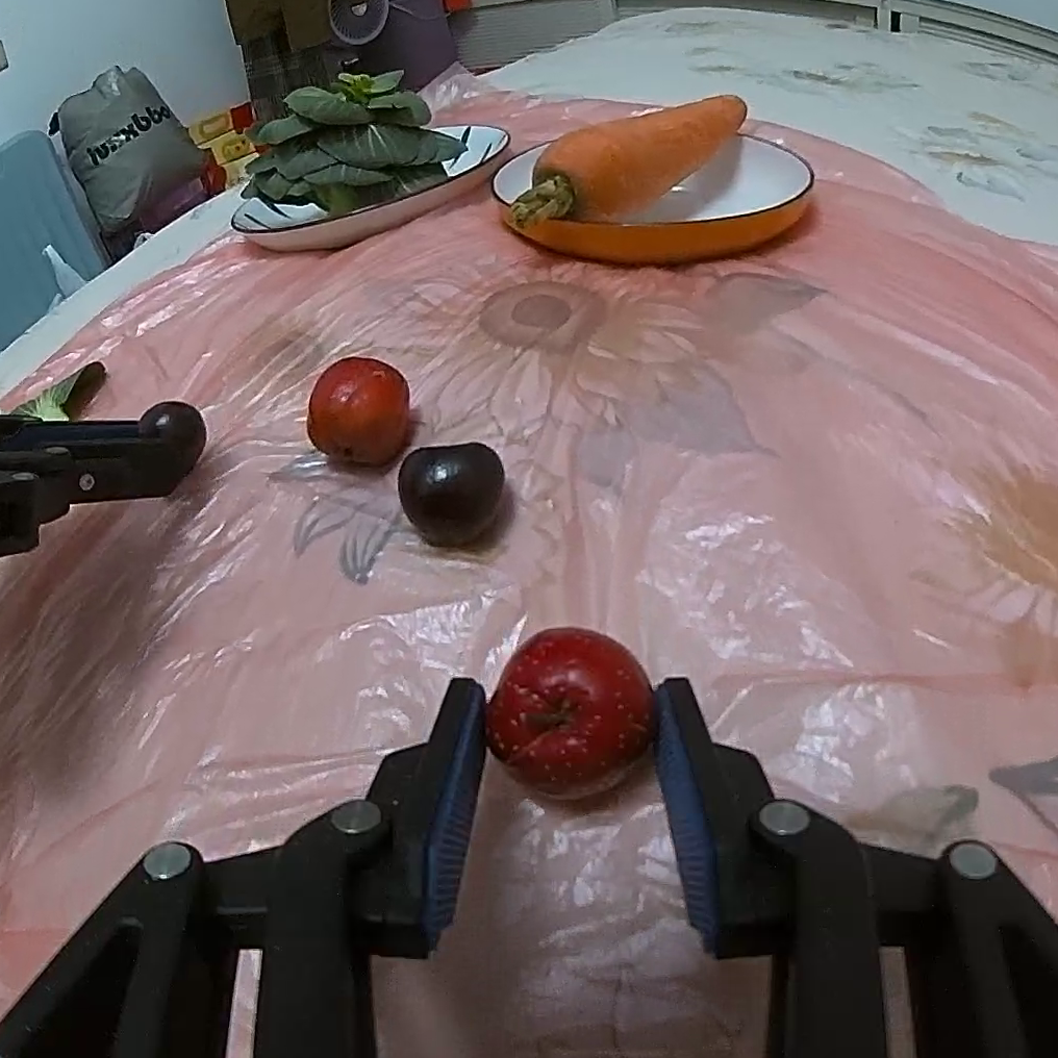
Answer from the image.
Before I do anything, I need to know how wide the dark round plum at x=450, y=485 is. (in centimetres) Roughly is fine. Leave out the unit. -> 3
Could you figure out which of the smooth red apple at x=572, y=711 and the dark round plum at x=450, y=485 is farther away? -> dark round plum
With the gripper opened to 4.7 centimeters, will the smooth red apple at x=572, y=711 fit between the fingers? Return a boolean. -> True
